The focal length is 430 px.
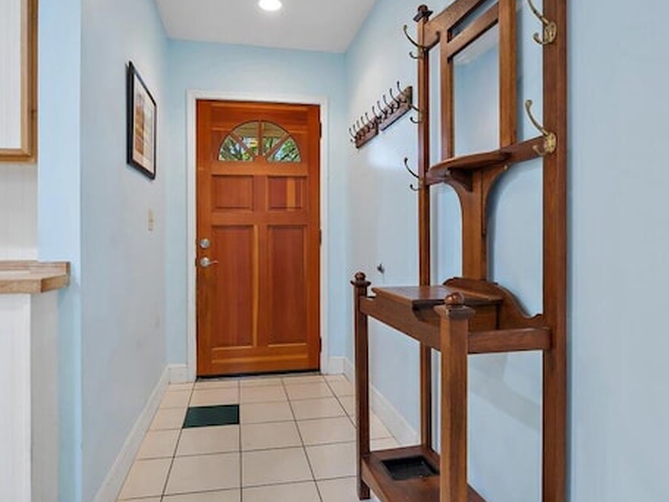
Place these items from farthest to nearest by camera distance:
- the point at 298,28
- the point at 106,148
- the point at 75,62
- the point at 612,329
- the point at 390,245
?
the point at 298,28
the point at 390,245
the point at 106,148
the point at 75,62
the point at 612,329

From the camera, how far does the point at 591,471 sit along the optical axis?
1.01 m

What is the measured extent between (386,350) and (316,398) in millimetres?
737

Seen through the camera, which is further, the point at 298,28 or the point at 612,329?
the point at 298,28

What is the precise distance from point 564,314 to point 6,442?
156 cm

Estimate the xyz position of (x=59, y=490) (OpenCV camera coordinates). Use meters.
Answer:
(-0.91, 0.79, 1.36)

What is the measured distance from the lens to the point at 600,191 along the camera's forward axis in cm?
101

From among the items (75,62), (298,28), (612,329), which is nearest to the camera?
(612,329)

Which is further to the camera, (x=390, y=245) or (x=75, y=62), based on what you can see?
(x=390, y=245)

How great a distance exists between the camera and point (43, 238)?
55.5 inches

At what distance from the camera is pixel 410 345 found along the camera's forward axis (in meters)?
2.13

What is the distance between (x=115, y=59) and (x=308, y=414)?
2.12m

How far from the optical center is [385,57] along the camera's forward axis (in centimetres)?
254

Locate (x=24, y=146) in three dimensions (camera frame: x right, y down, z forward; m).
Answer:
(-1.03, -0.35, 1.43)

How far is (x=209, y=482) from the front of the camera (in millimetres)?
1835

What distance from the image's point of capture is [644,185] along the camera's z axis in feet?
2.98

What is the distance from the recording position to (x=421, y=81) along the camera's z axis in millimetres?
1884

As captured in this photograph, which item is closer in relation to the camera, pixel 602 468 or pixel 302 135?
pixel 602 468

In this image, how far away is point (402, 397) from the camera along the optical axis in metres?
2.21

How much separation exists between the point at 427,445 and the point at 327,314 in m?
1.77

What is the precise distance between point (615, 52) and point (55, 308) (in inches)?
66.7

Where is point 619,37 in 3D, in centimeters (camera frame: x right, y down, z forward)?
(61, -46, 97)

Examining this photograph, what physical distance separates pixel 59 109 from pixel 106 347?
0.90 m
